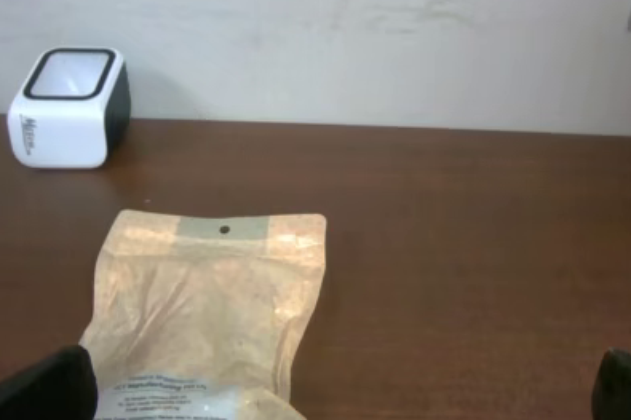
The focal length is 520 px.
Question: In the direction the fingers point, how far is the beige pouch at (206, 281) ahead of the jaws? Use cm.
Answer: 19.9 centimeters forward.

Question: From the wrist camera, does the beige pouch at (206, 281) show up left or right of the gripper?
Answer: Left.

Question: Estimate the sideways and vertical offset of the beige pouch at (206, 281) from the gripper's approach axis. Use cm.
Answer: 8.6 centimeters left; 12.0 centimeters down.

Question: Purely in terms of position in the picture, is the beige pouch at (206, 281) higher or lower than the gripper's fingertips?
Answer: Higher.

